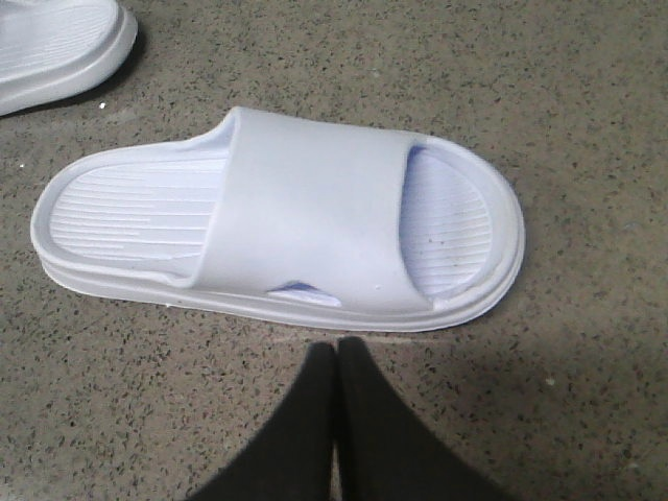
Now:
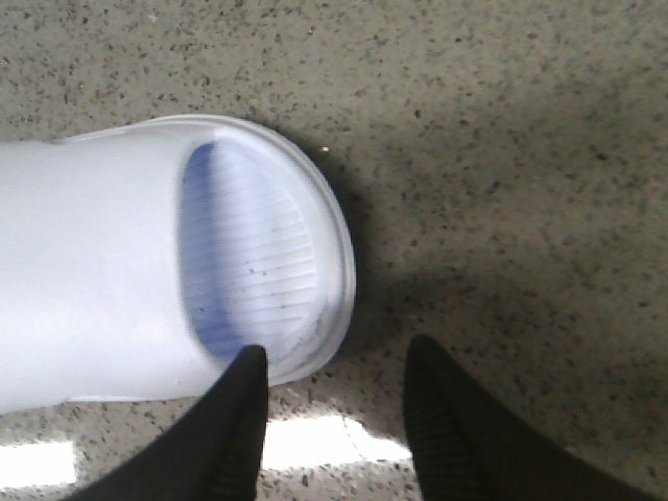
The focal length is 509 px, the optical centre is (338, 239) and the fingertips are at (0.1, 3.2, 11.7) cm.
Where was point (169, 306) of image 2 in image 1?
[387, 232]
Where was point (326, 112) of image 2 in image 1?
[500, 152]
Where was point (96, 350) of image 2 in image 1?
[332, 246]
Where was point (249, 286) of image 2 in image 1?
[427, 251]
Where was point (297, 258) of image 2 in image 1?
[474, 233]
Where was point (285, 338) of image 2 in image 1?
[454, 287]
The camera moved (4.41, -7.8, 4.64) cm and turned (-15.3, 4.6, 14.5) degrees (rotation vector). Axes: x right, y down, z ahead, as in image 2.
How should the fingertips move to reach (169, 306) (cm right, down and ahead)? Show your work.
Same point in image 1: (387, 232)
Lens distortion: small
Without the rotation = (387, 232) rotated by (15.3, -4.6, -14.5) degrees = (326, 86)
Shift in y = 86 - 306 = -220 px
Pixels from centre = 86 - 239 = -153 px
Depth = (focal length · move down - pixels from centre · move ahead) / shift = (509 · (-7.8) - (-153) · 4.64) / (-220) = (-3970.2 - (-709.92)) / (-220) = -3260.28 / (-220) = 14.8 cm
Right of the camera = (x - centre x) · depth / focal length = (169 - 338) · 14.8 / 509 = -4.9 cm
Down from the camera = (y - centre y) · depth / focal length = (306 - 239) · 14.8 / 509 = 1.9 cm
From the fingertips = (right, down, depth) - fingertips = (-4.9, 1.9, 14.8) - (0.1, 3.2, 11.7) = (-5.0, -1.3, 3.1) cm
Would closing now pinch that exact spot? no
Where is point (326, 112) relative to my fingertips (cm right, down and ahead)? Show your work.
Same point in image 1: (500, 152)
Lens distortion: small
Without the rotation = (500, 152) rotated by (15.3, -4.6, -14.5) degrees = (423, -31)
Shift in y = -31 - 112 = -143 px
Pixels from centre = -31 - 239 = -270 px
Depth = (focal length · move down - pixels from centre · move ahead) / shift = (509 · (-7.8) - (-270) · 4.64) / (-143) = (-3970.2 - (-1252.8)) / (-143) = -2717.4 / (-143) = 19.0 cm
Right of the camera = (x - centre x) · depth / focal length = (326 - 338) · 19.0 / 509 = -0.4 cm
Down from the camera = (y - centre y) · depth / focal length = (112 - 239) · 19.0 / 509 = -4.7 cm
From the fingertips = (right, down, depth) - fingertips = (-0.4, -4.7, 19.0) - (0.1, 3.2, 11.7) = (-0.5, -7.9, 7.3) cm
Would closing now pinch that exact spot? no
